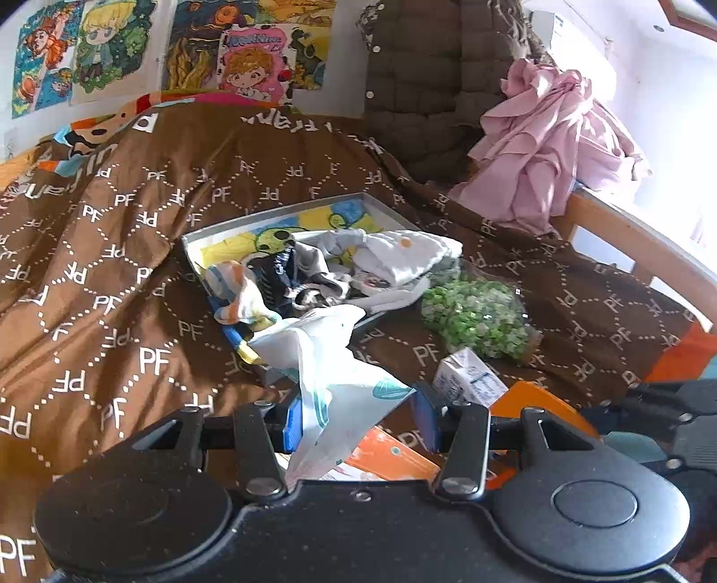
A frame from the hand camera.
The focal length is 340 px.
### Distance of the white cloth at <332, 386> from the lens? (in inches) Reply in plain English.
Depth: 5.7 inches.

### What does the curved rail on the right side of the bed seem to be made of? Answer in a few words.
Wood

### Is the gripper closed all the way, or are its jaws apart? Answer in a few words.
Jaws apart

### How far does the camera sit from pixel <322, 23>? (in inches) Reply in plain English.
32.0 inches or so.

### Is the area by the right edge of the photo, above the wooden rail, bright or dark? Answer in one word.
Bright

